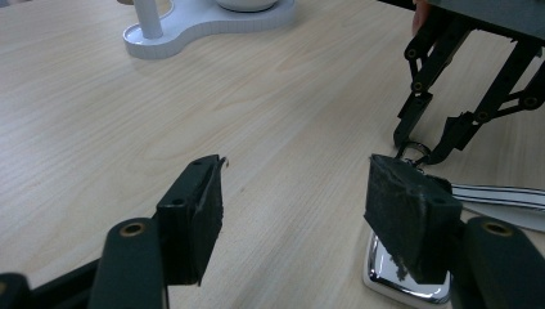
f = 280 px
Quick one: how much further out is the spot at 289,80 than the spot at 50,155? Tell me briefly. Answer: by 0.077 m
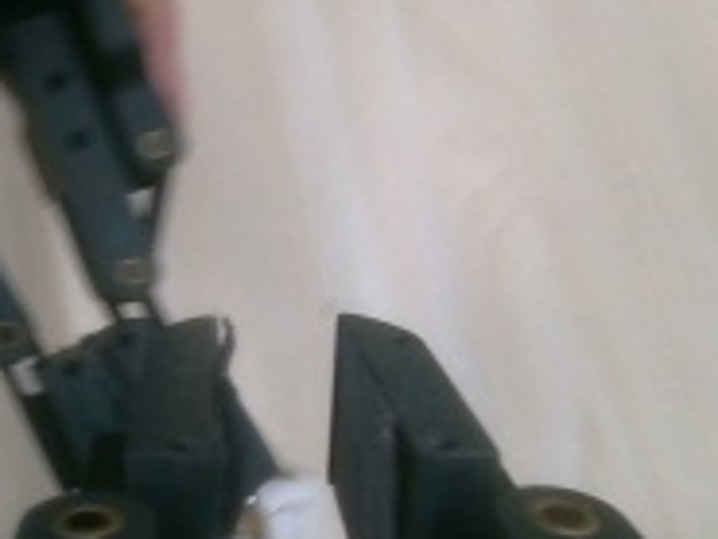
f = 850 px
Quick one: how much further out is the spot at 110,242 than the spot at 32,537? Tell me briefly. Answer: by 0.081 m
